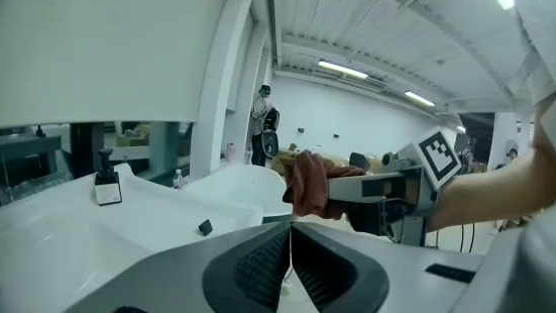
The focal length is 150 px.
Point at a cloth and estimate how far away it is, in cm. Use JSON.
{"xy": [309, 174], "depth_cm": 20.3}
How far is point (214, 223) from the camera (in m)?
0.324
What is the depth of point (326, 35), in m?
2.415
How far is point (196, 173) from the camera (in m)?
1.207
